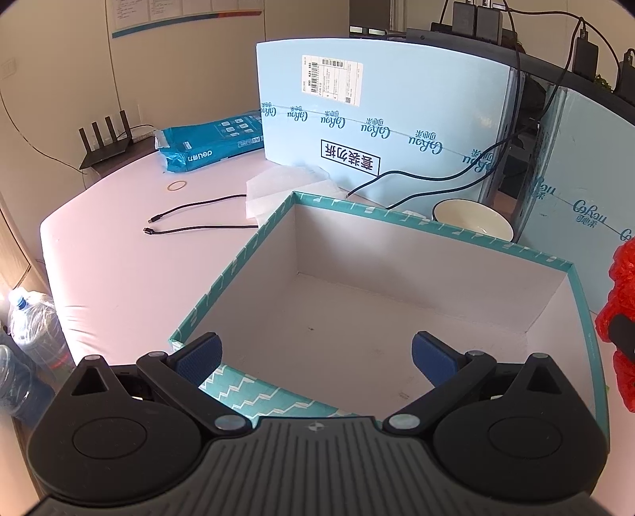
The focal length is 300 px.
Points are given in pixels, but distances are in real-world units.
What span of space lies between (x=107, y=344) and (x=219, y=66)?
6.337 ft

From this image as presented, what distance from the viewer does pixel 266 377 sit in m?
0.262

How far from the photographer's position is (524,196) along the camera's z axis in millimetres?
356

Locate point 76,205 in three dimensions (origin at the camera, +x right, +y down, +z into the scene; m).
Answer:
(-0.577, -0.148, 0.531)

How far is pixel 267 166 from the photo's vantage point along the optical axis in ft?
1.948

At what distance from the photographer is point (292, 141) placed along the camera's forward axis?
53.7 centimetres

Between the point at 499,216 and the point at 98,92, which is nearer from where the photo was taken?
the point at 499,216

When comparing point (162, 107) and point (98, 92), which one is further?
point (162, 107)

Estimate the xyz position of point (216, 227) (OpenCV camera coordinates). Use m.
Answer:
(-0.152, -0.060, 0.433)

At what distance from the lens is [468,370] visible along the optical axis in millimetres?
81

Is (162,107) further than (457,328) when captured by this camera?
Yes

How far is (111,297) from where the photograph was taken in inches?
13.00

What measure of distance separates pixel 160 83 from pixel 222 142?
125.6 centimetres

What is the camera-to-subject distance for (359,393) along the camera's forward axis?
25.1 cm

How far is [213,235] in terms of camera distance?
0.421 m

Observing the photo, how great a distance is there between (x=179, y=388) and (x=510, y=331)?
34.2 cm

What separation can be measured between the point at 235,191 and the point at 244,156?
17.1 centimetres
